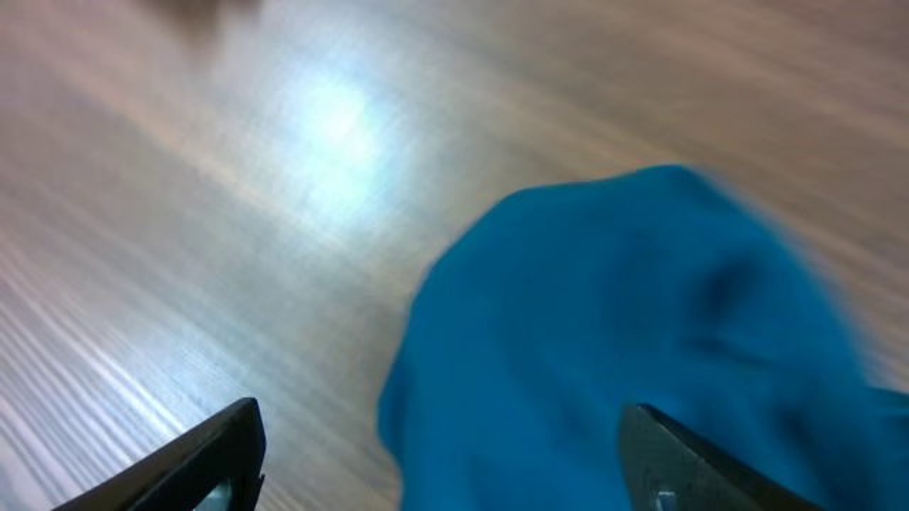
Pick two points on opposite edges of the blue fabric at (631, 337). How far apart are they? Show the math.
Real span ≈ 22.5 cm
Endpoints: (403, 339), (851, 337)
Span in the image = sqrt((851 - 403)^2 + (339 - 337)^2) = 448 px
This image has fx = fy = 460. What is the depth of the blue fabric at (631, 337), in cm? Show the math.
Distance from the camera = focal length * real span / span in the image = 460 * 22.5 / 448 = 23.1 cm
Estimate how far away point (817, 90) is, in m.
0.238
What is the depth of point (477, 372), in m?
0.251
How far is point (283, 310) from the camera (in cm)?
28.1
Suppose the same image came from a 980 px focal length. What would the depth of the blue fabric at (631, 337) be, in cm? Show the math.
Distance from the camera = focal length * real span / span in the image = 980 * 22.5 / 448 = 49.2 cm
